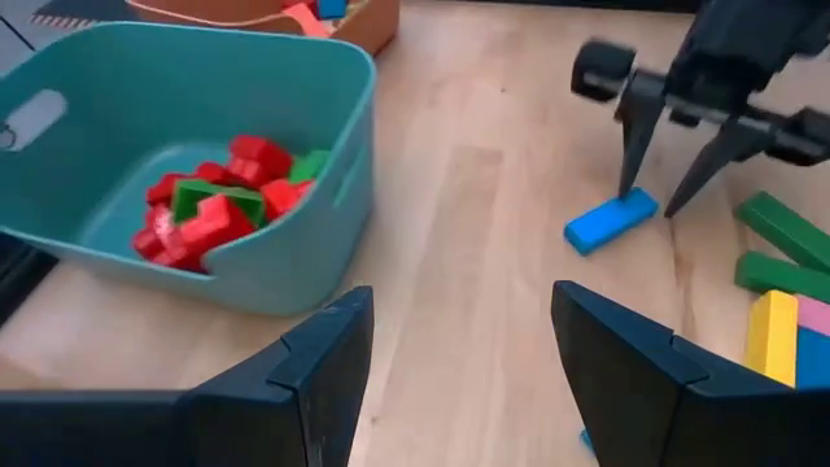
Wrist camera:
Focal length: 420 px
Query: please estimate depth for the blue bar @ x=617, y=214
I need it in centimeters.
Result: around 32.4 cm
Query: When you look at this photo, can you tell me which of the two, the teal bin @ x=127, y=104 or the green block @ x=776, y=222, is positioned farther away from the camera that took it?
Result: the teal bin
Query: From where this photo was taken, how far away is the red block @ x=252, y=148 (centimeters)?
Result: around 34.6 cm
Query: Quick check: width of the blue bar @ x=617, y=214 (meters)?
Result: around 0.026 m
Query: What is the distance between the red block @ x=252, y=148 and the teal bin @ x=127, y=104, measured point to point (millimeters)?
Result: around 138 mm
